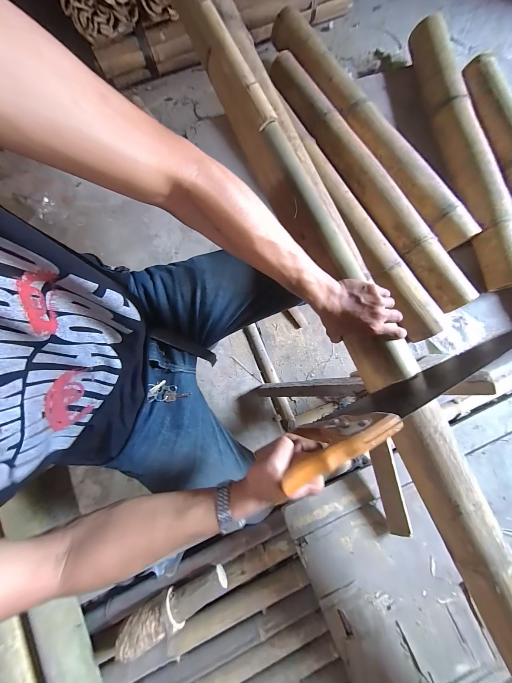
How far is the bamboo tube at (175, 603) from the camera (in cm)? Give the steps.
Edges: (114, 651), (227, 574)
Physical span ≈ 31.7 cm
Span in the image = sqrt((227 - 114)^2 + (651 - 574)^2) = 137 px
Focal length ≈ 250 px
Distance from the camera = focal length * physical span / span in the image = 250 * 31.7 / 137 = 57.8 cm
